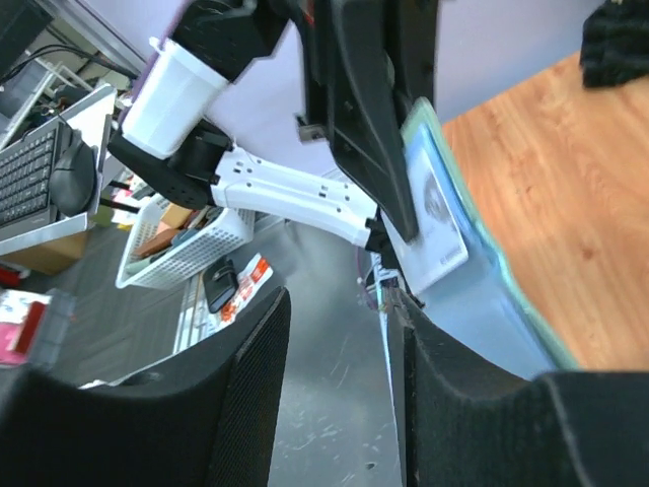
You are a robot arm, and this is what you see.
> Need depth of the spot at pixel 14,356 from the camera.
Approximately 298 centimeters
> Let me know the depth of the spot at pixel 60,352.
Approximately 310 centimeters
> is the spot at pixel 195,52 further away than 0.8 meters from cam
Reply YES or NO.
NO
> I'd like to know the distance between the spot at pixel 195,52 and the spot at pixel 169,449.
Approximately 33 centimeters
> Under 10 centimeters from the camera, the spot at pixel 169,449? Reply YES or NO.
YES
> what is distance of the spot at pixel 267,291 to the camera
Approximately 80 centimeters
